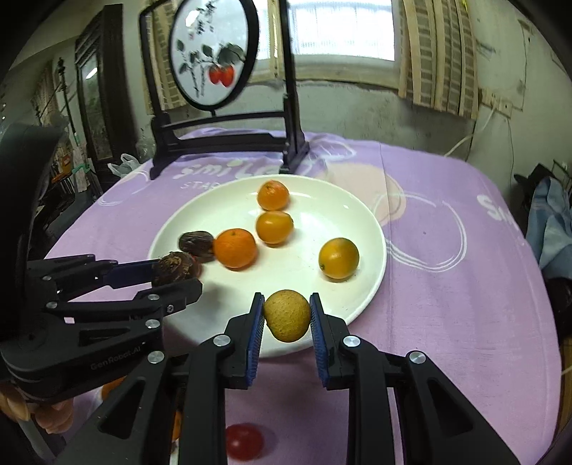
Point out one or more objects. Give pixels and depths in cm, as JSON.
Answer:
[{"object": "black screen stand", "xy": [229, 141], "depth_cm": 41.5}, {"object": "tan round fruit", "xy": [287, 316], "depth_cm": 10.2}]

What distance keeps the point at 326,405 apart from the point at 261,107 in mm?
1114

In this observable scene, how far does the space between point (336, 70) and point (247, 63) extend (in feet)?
2.269

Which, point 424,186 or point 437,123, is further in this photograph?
point 437,123

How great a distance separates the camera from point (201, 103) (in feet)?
1.223

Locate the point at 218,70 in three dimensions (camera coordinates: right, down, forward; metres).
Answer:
(-0.125, -0.313, 0.292)

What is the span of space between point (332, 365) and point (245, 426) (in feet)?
0.337

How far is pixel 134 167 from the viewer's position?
93.9 cm

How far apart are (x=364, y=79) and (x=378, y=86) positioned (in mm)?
62

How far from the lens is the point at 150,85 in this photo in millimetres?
342

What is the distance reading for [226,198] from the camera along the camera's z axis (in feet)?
0.993

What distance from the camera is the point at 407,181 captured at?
12.49 inches

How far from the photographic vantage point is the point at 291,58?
26.4 cm

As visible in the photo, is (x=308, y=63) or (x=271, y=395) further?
(x=308, y=63)

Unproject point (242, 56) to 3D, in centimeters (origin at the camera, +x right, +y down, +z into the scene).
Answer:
(-6.9, -29.3, 24.7)

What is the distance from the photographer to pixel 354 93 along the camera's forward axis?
2.451 ft

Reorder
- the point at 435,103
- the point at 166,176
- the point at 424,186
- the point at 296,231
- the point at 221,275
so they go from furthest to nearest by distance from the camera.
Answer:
1. the point at 435,103
2. the point at 166,176
3. the point at 424,186
4. the point at 296,231
5. the point at 221,275

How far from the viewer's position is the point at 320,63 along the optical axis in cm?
70.5
